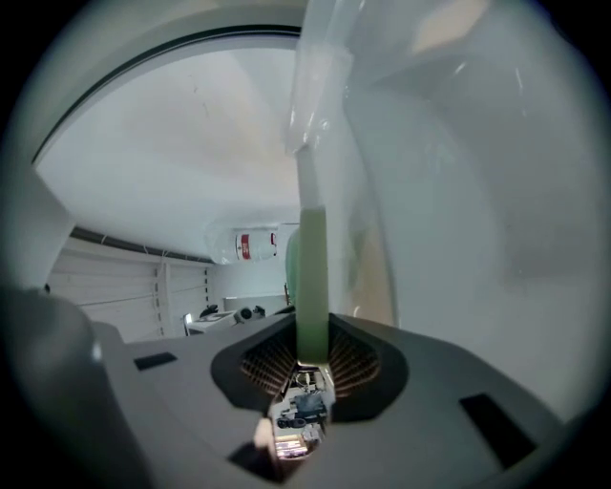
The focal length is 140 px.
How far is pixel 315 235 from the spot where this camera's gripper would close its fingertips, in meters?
0.061

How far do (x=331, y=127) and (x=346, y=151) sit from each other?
7.2 cm

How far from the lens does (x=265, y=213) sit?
0.864m

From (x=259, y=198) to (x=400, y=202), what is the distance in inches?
26.25

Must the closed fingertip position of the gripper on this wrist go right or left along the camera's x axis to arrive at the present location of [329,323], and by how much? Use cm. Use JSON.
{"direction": "right", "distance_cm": 2.2}

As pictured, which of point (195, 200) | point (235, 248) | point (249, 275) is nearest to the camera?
point (195, 200)

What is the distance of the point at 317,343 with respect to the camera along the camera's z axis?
0.095 metres

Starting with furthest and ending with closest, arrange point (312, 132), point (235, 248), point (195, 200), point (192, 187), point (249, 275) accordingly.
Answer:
point (249, 275) > point (235, 248) > point (195, 200) > point (192, 187) > point (312, 132)

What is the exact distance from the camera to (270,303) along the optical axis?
3.506m

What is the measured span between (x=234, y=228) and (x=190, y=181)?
621 mm

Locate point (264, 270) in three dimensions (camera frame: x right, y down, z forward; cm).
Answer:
(-110.0, 67.1, 341.1)

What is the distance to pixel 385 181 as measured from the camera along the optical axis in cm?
11.3

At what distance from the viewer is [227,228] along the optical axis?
1.019 meters

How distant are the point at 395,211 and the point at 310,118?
28.4 cm

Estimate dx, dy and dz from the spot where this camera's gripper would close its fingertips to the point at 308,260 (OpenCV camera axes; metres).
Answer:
(0.006, -0.040, 0.002)

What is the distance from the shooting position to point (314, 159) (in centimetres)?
28.0

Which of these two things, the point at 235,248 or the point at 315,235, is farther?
the point at 235,248

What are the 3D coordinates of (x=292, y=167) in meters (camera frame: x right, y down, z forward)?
(-0.059, -0.263, 0.462)

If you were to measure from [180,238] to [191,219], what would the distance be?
70.4 cm

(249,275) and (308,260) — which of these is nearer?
(308,260)

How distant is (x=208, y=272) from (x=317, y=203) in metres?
3.981

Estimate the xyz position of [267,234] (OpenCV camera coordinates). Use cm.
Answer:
(-32.8, -7.1, 109.9)

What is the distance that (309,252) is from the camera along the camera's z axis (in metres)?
0.110

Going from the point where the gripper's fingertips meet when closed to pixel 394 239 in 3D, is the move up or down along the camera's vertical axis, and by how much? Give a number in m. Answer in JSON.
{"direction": "up", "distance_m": 0.056}

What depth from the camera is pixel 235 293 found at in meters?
3.291

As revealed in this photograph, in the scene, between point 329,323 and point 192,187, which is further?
point 192,187

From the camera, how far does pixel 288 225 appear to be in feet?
3.572
